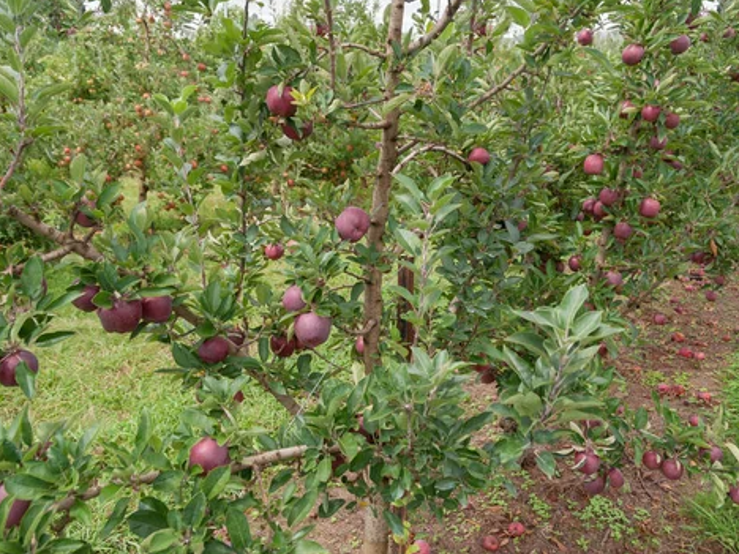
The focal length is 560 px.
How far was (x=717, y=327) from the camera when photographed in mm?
4497

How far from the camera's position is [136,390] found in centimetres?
367

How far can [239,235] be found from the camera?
1560 mm

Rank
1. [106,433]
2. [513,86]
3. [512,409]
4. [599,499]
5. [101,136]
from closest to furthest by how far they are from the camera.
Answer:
1. [512,409]
2. [513,86]
3. [599,499]
4. [106,433]
5. [101,136]

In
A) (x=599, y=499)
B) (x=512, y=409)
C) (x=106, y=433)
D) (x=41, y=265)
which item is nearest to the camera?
(x=41, y=265)

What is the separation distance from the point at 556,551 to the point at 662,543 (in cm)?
48

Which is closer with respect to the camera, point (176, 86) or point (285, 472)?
point (285, 472)

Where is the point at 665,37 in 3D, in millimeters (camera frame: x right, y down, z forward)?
(1089, -883, 2014)

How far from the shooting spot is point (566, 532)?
2.49 meters

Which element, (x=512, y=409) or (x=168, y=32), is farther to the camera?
(x=168, y=32)

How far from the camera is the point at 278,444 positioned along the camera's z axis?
1368 millimetres

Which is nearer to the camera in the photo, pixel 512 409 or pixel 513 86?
pixel 512 409

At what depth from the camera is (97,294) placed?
112 centimetres

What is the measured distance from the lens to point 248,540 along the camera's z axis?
109 centimetres

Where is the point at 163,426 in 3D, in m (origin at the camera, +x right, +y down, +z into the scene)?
(-1.15, 0.84, 3.24)

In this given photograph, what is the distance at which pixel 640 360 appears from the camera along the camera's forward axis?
4012mm

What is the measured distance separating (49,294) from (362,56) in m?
0.95

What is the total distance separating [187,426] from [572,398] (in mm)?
836

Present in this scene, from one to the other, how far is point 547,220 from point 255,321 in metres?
2.70

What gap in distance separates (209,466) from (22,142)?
0.71 meters

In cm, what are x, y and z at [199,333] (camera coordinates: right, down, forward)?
(-39, 13, 133)

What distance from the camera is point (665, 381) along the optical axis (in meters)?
3.73

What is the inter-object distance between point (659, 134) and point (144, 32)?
228 inches
